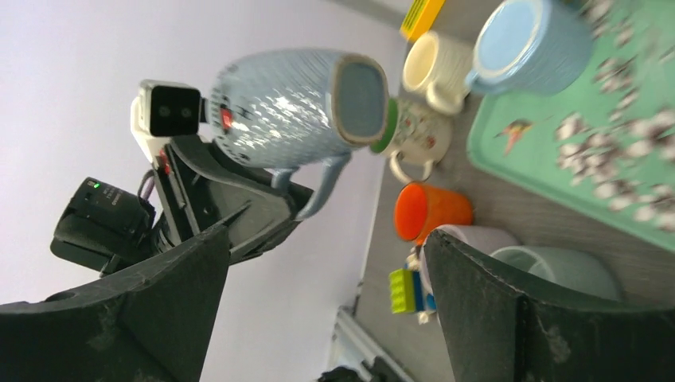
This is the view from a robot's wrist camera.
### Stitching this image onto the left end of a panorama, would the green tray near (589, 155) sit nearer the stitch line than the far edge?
yes

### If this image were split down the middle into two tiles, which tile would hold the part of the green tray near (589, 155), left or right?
right

